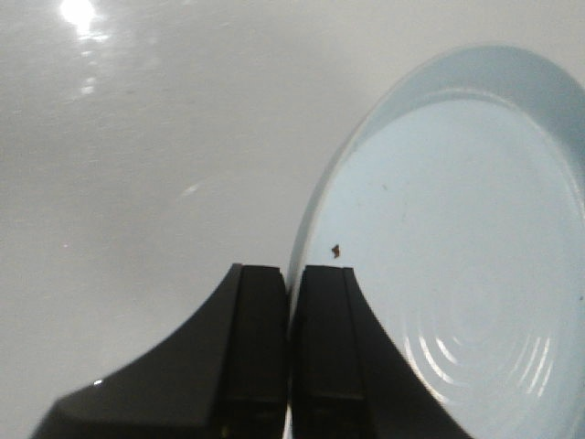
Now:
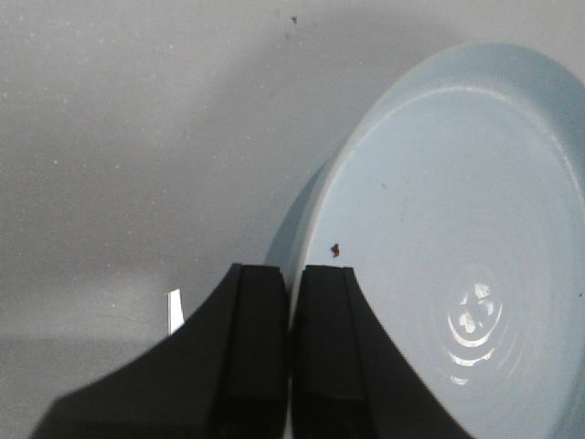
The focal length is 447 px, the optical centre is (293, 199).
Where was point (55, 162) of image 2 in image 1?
hidden
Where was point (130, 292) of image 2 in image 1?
hidden
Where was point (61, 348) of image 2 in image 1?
hidden
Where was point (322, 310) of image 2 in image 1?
on the gripper
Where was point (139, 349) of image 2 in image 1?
hidden
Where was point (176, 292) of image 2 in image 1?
hidden
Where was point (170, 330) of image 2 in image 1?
hidden
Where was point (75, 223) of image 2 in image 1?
hidden
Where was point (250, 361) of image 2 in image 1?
on the gripper
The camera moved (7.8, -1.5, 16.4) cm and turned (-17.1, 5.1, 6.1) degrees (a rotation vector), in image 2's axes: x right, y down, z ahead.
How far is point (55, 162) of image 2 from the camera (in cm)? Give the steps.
Match in image 1: hidden, so can't triangulate
Depth by eye ≈ 12.3 cm
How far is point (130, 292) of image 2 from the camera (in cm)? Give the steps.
Match in image 1: hidden, so can't triangulate
Depth by eye ≈ 13.7 cm
